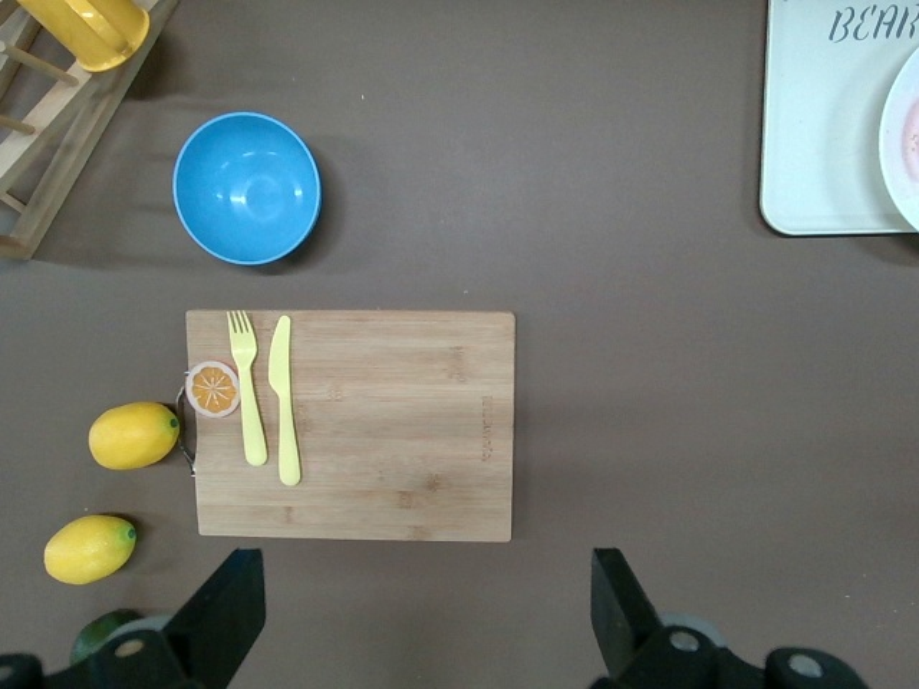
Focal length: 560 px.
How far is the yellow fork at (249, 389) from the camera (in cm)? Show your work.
True span ~ 15.8 cm
Opposite edges: (239, 312), (259, 465)
Span in the image = sqrt((259 - 239)**2 + (465 - 312)**2) = 154 px
Distance = focal length * true span / span in the image = 560 * 15.8 / 154 = 57.5 cm
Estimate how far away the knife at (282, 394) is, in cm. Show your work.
True span ~ 16.9 cm
Opposite edges: (277, 321), (289, 485)
Span in the image = sqrt((289 - 277)**2 + (485 - 321)**2) = 164 px
Distance = focal length * true span / span in the image = 560 * 16.9 / 164 = 57.7 cm
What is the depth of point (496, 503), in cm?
57.2
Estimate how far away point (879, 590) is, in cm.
58.3
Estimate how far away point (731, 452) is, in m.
0.57
